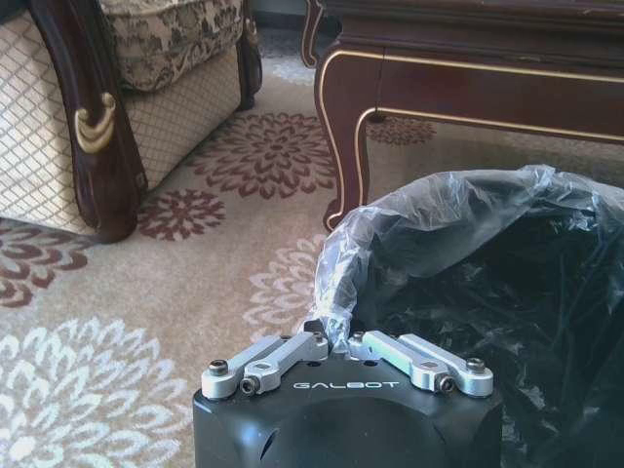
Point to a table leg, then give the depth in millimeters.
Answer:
(341, 127), 756 millimeters

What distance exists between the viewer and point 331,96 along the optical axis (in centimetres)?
71.9

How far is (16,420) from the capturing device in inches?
22.28

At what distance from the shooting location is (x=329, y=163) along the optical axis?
118.4 cm

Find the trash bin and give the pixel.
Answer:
(468, 283)

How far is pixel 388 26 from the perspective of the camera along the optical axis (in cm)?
61.7

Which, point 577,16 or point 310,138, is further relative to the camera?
point 310,138

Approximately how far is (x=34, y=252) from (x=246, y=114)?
2.836 feet

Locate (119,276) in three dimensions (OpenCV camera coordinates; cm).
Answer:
(-40.1, 7.7, 79.5)

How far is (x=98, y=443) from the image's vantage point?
21.49 inches

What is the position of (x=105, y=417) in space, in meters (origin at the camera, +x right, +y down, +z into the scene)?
(-0.311, 0.269, 0.574)

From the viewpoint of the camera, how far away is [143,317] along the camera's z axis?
0.719m

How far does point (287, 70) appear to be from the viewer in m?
1.869

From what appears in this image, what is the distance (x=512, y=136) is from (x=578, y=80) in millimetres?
837

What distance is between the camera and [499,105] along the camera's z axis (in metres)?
0.654

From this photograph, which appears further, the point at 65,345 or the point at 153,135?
the point at 153,135

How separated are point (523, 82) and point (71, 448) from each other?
0.884 m

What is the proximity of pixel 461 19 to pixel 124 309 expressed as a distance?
0.764 m

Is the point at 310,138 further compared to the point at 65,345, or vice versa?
the point at 310,138
